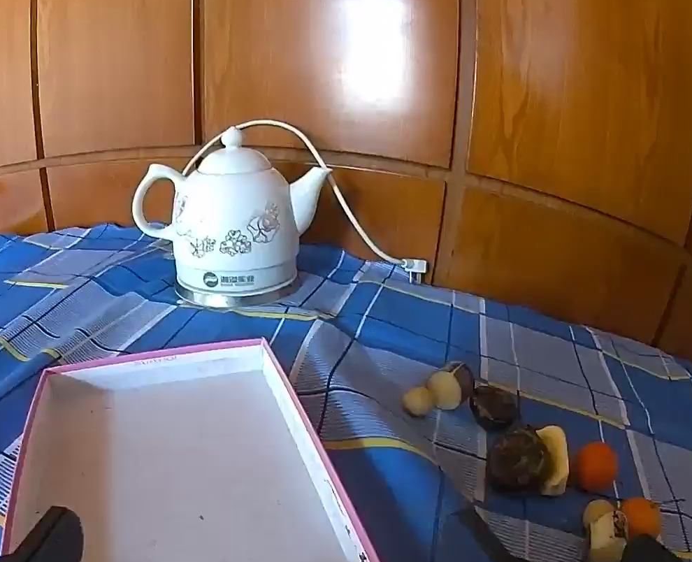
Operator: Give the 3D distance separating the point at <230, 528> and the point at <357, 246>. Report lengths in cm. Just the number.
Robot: 48.5
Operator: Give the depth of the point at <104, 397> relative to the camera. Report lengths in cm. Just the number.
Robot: 29.3
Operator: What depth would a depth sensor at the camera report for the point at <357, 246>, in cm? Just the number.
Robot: 64.5
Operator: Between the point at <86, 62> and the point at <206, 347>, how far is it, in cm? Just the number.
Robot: 64.4
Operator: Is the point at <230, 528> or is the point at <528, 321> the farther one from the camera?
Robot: point at <528, 321>
